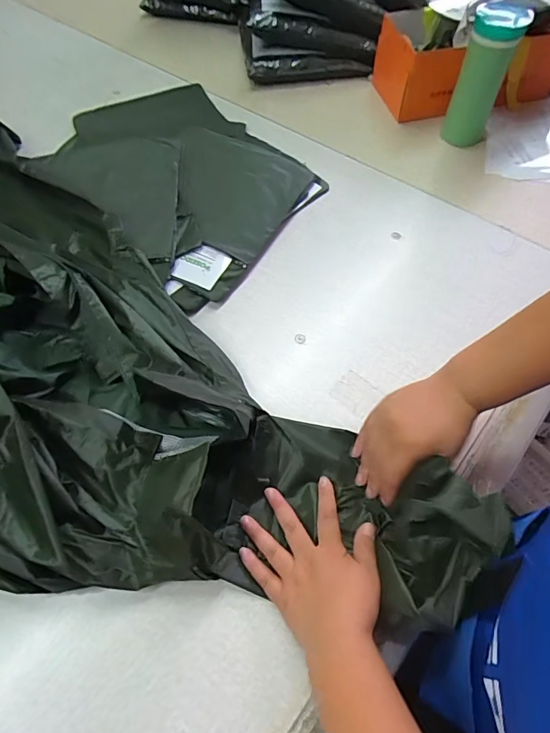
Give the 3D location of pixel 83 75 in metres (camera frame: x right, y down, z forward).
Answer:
(-0.398, -0.605, 0.887)

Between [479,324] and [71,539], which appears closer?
[71,539]

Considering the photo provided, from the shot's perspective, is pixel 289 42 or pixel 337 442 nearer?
pixel 337 442

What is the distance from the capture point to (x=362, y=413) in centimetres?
51.3

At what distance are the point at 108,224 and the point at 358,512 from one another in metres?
0.508

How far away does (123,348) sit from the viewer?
51.7cm

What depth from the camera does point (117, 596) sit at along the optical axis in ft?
1.386

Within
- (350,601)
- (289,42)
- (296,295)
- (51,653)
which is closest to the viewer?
(350,601)

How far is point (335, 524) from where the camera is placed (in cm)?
42.5

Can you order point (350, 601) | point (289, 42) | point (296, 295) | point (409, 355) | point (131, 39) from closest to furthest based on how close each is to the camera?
point (350, 601)
point (409, 355)
point (296, 295)
point (289, 42)
point (131, 39)

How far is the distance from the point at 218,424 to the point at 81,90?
0.808m

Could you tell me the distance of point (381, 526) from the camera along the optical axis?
436 millimetres

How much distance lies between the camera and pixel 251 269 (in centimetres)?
62.0

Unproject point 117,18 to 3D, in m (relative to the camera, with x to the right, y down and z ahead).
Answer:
(-0.373, -0.824, 1.012)

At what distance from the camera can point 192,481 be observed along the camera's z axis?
391 mm

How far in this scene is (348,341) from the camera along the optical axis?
1.864ft

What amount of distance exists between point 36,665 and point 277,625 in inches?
9.00

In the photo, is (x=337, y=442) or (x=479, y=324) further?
(x=479, y=324)

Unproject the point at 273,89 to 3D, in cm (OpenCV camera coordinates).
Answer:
(-0.3, -57.3, 88.2)

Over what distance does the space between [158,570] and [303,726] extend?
18.3 centimetres

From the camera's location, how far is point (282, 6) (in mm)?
792

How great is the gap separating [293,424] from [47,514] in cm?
25.6

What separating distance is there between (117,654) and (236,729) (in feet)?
0.411
